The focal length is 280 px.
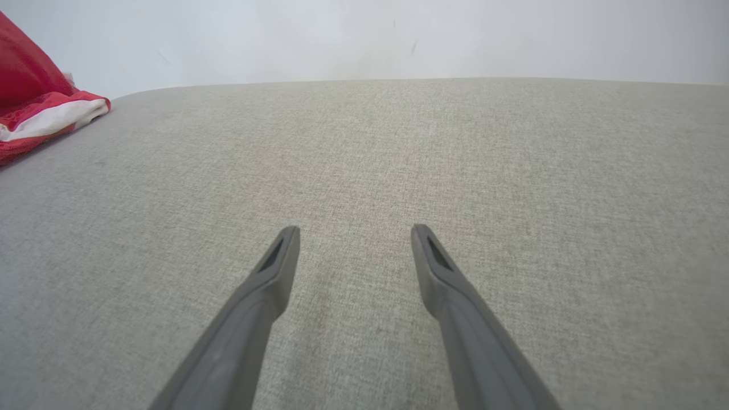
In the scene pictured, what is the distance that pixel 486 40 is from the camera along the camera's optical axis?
440 millimetres

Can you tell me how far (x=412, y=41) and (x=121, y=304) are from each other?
530 millimetres

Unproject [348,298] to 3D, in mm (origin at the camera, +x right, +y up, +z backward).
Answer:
(-7, -32, -125)

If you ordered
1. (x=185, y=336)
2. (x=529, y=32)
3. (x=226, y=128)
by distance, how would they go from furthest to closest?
(x=529, y=32) > (x=226, y=128) > (x=185, y=336)

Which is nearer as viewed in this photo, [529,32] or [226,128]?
[226,128]

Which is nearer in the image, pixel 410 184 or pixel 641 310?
pixel 641 310

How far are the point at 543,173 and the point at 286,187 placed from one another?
15.7cm

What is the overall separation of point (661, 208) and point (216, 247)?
0.774ft

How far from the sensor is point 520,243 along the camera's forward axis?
132mm

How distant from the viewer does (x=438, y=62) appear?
1.584 feet

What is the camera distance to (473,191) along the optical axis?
0.520 feet

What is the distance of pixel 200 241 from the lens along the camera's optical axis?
6.27 inches

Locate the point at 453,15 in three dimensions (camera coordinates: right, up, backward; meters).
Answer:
(0.140, 0.335, -0.431)

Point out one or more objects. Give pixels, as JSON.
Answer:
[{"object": "garment", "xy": [40, 114]}]

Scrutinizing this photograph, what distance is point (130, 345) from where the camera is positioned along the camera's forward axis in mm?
127

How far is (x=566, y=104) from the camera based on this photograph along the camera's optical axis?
0.732ft

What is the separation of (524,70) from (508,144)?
1.228ft

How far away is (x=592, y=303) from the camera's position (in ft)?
0.359
